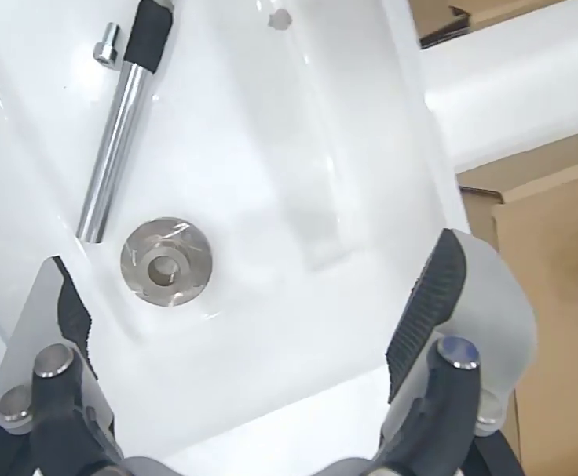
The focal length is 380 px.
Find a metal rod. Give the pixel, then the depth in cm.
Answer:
(149, 29), 18.4 cm

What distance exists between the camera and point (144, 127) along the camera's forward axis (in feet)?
0.699

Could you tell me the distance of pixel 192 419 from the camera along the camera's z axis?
0.836 ft

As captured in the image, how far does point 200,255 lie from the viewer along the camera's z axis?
0.768ft

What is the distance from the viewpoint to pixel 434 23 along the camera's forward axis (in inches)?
6.73

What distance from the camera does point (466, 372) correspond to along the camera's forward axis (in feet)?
0.251

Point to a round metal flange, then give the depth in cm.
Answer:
[166,269], 23.0 cm

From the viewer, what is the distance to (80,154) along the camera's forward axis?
208 mm

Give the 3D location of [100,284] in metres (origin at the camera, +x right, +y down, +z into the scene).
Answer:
(-0.116, 0.029, 0.225)

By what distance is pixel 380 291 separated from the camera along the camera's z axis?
0.860 ft

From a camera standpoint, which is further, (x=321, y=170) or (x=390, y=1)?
(x=321, y=170)

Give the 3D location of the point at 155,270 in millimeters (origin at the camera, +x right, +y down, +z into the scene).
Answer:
(-82, 21, 228)

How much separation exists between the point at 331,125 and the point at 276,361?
160 millimetres

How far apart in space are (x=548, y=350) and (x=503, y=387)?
264 mm

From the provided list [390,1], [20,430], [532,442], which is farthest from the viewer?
[532,442]

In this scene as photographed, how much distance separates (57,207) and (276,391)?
18.3cm

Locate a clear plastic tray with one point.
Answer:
(383, 65)

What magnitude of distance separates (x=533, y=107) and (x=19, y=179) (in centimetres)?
33.2

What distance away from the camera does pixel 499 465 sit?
79 mm
